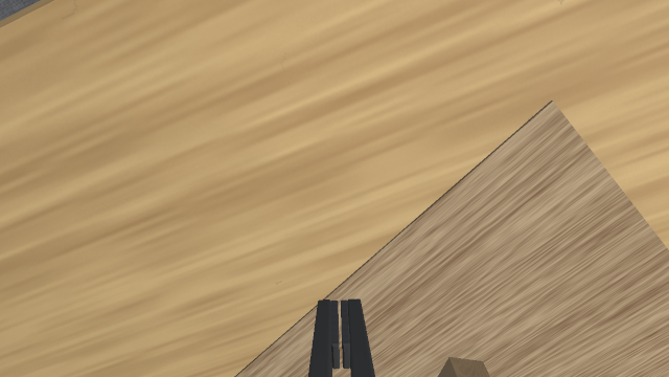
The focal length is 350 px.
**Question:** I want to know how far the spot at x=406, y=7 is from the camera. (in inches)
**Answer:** around 4.2in

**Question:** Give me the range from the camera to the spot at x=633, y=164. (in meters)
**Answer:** around 0.136m

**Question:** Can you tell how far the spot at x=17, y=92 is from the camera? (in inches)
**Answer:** around 4.4in

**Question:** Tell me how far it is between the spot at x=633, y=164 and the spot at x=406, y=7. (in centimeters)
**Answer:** around 10.9cm

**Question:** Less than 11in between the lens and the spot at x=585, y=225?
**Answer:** yes

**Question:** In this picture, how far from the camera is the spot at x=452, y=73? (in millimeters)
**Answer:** around 116mm

